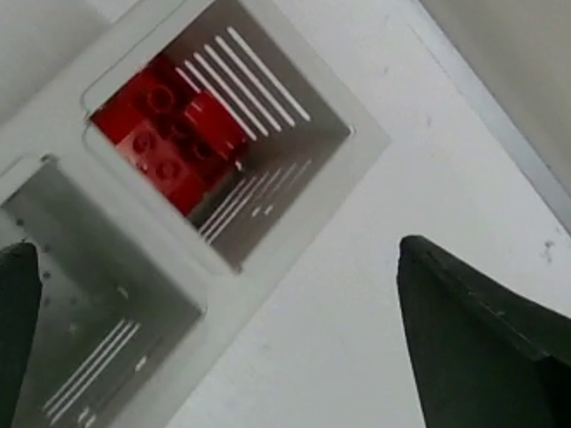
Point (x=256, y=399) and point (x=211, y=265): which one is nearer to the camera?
point (x=211, y=265)
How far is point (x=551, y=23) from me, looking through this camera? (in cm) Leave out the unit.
43.2
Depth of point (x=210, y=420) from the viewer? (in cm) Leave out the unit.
37.3
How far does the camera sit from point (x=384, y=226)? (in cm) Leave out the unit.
43.4
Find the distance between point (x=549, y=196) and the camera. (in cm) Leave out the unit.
50.7
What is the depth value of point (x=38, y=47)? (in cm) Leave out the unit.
33.9
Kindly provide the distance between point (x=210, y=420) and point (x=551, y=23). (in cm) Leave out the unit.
31.5
